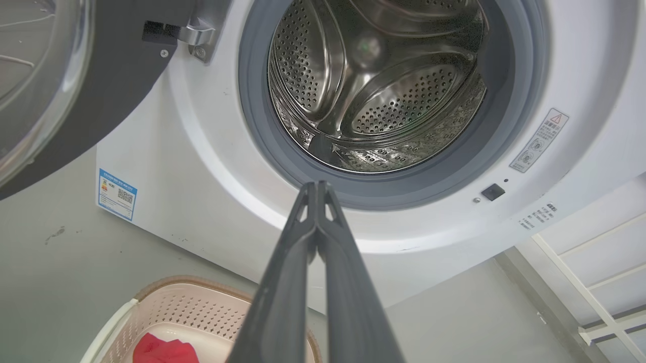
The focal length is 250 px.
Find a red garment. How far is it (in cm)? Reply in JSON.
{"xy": [155, 351], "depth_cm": 38.1}
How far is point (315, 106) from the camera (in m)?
0.711
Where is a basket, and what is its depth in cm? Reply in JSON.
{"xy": [189, 309], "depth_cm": 40.7}
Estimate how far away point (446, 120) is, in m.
0.633
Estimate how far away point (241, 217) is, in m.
0.418
